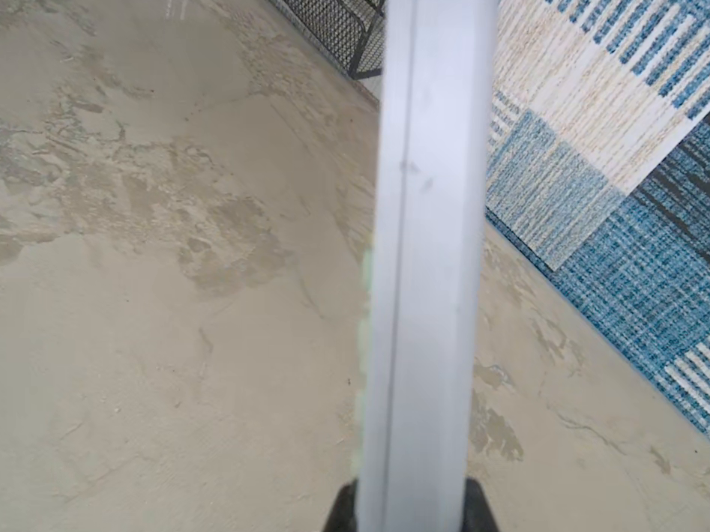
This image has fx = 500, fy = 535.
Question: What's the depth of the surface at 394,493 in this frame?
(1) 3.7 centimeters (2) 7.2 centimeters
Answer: 2

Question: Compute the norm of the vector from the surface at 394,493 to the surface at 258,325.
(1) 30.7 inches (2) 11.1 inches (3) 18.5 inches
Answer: 2

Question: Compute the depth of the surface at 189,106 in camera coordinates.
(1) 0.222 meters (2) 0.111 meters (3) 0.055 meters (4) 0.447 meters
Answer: 4

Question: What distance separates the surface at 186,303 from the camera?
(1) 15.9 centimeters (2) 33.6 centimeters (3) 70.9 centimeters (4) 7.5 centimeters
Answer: 2

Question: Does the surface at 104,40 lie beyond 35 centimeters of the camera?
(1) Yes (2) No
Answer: 1

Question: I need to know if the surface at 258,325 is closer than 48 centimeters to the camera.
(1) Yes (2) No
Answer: 1

